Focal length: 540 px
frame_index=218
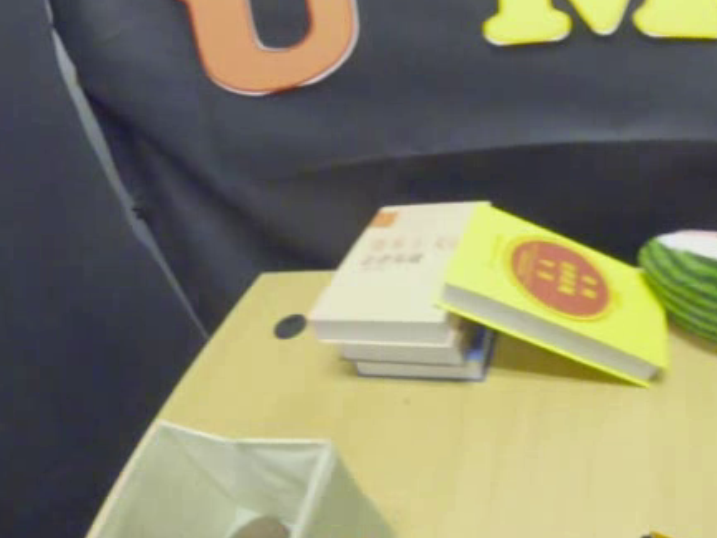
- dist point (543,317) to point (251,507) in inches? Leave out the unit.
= 14.8
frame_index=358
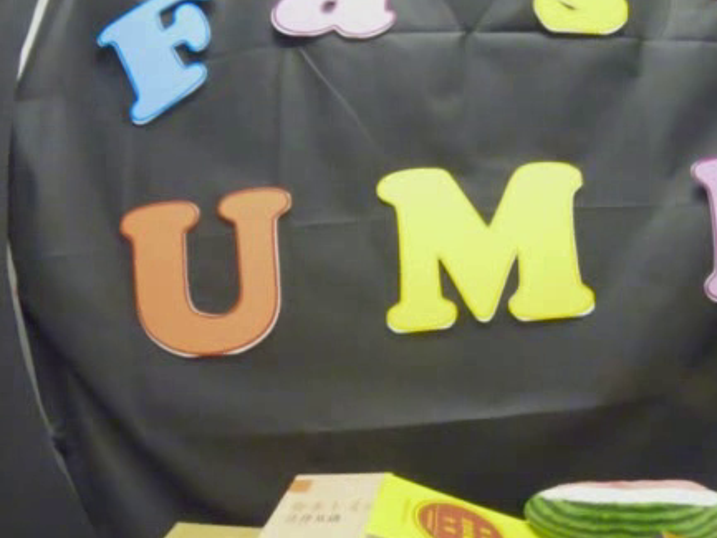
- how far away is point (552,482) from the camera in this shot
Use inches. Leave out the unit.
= 33.5
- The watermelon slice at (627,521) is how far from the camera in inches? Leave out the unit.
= 21.6
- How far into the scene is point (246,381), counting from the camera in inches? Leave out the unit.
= 37.2
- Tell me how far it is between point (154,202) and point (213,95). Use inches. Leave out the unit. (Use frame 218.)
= 12.5
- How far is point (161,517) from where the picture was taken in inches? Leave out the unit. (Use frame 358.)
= 38.7
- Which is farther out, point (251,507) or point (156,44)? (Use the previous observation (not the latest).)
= point (156,44)
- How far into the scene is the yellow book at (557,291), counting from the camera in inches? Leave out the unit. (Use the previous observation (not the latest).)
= 21.8
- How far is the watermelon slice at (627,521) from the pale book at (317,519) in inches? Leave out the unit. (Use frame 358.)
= 16.6
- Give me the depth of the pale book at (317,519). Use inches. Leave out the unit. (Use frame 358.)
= 26.8
